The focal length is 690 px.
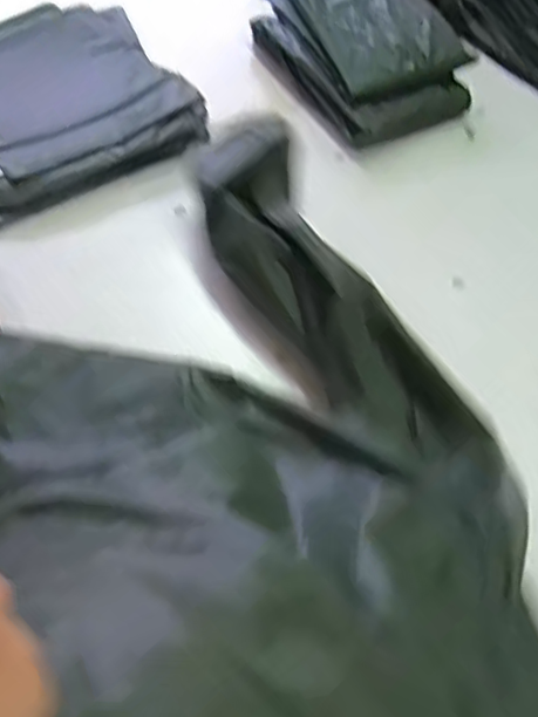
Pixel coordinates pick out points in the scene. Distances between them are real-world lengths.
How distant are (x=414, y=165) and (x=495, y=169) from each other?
0.10 metres

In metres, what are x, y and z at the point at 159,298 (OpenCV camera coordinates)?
(-0.124, -0.067, 0.794)

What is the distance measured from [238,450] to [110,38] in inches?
28.89

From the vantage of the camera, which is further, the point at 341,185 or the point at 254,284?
the point at 341,185

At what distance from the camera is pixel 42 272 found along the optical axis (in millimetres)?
789

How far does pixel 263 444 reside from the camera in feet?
1.76

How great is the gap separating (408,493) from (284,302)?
25.9 centimetres

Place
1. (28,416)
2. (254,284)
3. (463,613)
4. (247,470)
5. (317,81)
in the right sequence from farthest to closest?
(317,81), (254,284), (28,416), (247,470), (463,613)

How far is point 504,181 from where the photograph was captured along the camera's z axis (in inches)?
34.16

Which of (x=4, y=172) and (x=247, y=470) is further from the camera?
(x=4, y=172)

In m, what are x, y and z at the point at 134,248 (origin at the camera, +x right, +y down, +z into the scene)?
(-0.154, -0.124, 0.803)

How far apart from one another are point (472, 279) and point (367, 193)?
16.7cm

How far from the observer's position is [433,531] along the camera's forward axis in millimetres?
433

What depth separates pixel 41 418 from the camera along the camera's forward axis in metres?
0.62

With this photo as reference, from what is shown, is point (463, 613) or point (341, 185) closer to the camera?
point (463, 613)

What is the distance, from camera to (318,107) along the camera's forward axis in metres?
0.93

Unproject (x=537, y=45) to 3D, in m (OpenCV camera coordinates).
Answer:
(0.359, -0.416, 0.968)

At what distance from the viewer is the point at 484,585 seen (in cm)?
42.6

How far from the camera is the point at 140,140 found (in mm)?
849

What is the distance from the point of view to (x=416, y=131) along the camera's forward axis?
0.90 m

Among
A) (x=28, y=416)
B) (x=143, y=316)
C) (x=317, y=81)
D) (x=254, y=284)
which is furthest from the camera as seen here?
(x=317, y=81)

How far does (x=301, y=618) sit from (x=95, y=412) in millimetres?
404

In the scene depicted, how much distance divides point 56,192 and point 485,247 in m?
0.49
